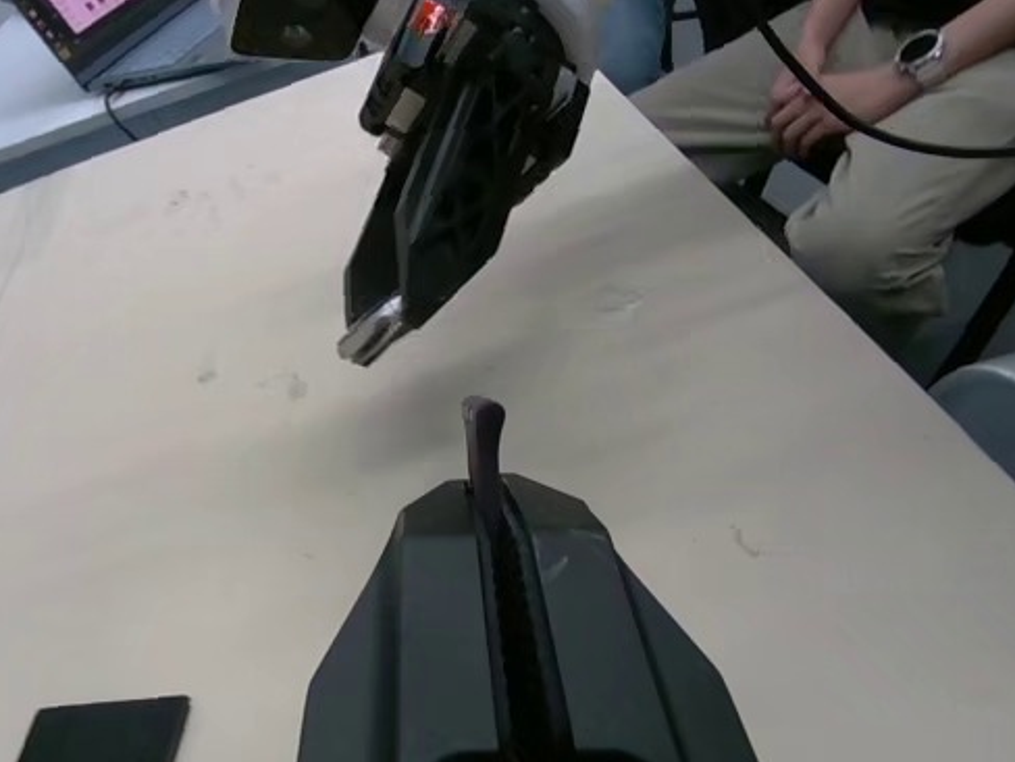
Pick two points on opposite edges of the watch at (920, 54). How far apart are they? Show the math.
True span ≈ 5.5 cm
Endpoints: (919, 34), (922, 86)
Span in the image = √((922 − 919)² + (86 − 34)²) = 52 px
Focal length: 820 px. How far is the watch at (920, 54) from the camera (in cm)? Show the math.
Depth = focal length × true span ÷ span in the image = 820 × 5.5 ÷ 52 = 86.7 cm
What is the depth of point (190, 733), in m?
0.24
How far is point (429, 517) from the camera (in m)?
0.08
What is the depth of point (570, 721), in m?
0.06
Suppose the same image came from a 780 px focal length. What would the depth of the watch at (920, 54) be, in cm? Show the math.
Depth = focal length × true span ÷ span in the image = 780 × 5.5 ÷ 52 = 82.5 cm
